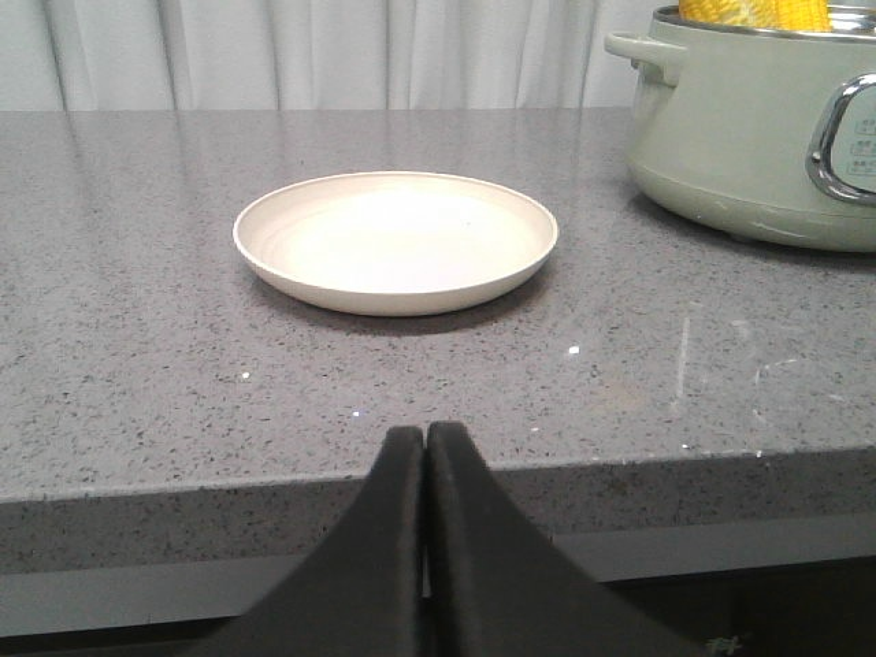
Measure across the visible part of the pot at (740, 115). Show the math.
Physical size: about 12.4 cm
Endpoints: (740, 28), (740, 234)
Size in the image = 234 - 28 = 206 px
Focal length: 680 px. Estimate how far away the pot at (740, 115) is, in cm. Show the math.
Distance from the camera = focal length * physical size / size in the image = 680 * 12.4 / 206 = 40.9 cm
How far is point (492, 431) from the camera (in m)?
0.281
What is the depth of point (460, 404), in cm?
29.6
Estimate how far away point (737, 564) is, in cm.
31.8
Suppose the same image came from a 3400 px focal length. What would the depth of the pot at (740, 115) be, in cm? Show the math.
Distance from the camera = focal length * physical size / size in the image = 3400 * 12.4 / 206 = 204.7 cm
